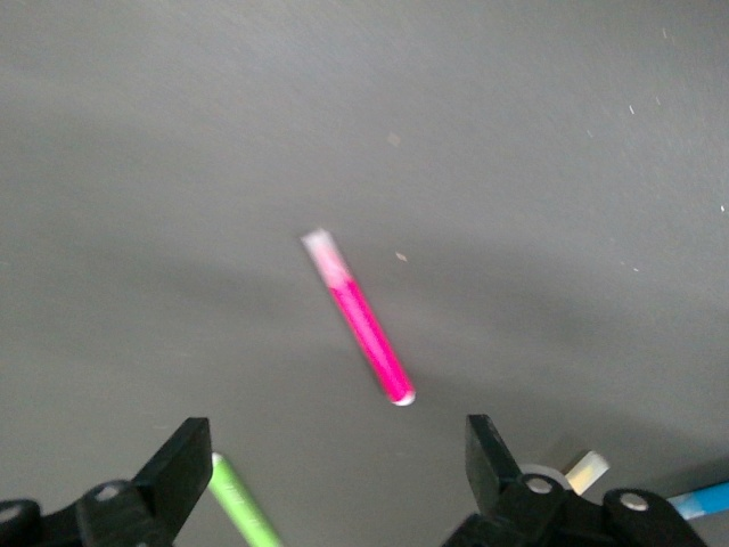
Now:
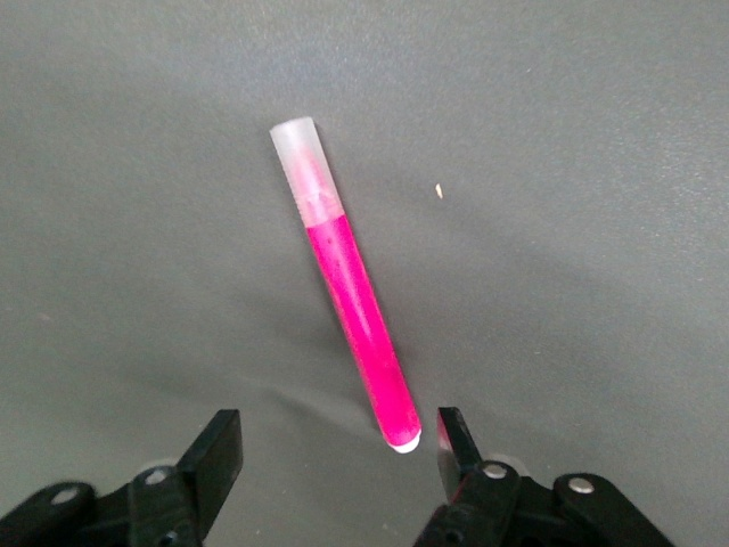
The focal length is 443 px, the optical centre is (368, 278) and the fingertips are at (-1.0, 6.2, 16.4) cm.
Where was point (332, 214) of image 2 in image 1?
[346, 281]
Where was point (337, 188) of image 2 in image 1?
[348, 265]
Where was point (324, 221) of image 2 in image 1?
[341, 284]
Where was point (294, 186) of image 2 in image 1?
[319, 266]
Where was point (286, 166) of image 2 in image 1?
[312, 256]
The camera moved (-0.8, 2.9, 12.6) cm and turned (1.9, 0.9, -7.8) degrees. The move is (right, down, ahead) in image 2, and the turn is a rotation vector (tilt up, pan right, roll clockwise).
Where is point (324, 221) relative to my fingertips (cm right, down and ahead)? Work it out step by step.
In image 1: (341, 284)
Lens distortion: small
With the camera's turn undone = (341, 284) rotated by (-1.9, -0.9, 7.8) degrees = (332, 294)
Disparity in y = 294 - 221 = 73 px
Pixels from centre = 294 - 278 = 16 px
Depth = (focal length × move down - pixels from centre × move ahead) / disparity = (443 × 2.9 - 16 × 12.6) / 73 = (1284.7 - 201.6) / 73 = 1083.1 / 73 = 14.8 cm
Right of the camera = (x - centre x) × depth / focal length = (324 - 368) × 14.8 / 443 = -1.5 cm
Down from the camera = (y - centre y) × depth / focal length = (221 - 278) × 14.8 / 443 = -1.9 cm
From the fingertips = (right, down, depth) - fingertips = (-1.5, -1.9, 14.8) - (-1.0, 6.2, 16.4) = (-0.5, -8.1, -1.6) cm
Between the fingers? no
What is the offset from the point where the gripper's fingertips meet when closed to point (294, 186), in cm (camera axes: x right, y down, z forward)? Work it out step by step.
In image 1: (319, 266)
Lens distortion: small
With the camera's turn undone = (319, 266) rotated by (-1.9, -0.9, 7.8) degrees = (313, 274)
Disparity in y = 274 - 186 = 88 px
Pixels from centre = 274 - 278 = -4 px
Depth = (focal length × move down - pixels from centre × move ahead) / disparity = (443 × 2.9 - (-4) × 12.6) / 88 = (1284.7 - (-50.4)) / 88 = 1335.1 / 88 = 15.2 cm
Right of the camera = (x - centre x) × depth / focal length = (294 - 368) × 15.2 / 443 = -2.5 cm
Down from the camera = (y - centre y) × depth / focal length = (186 - 278) × 15.2 / 443 = -3.2 cm
From the fingertips = (right, down, depth) - fingertips = (-2.5, -3.2, 15.2) - (-1.0, 6.2, 16.4) = (-1.5, -9.4, -1.2) cm
Between the fingers? no
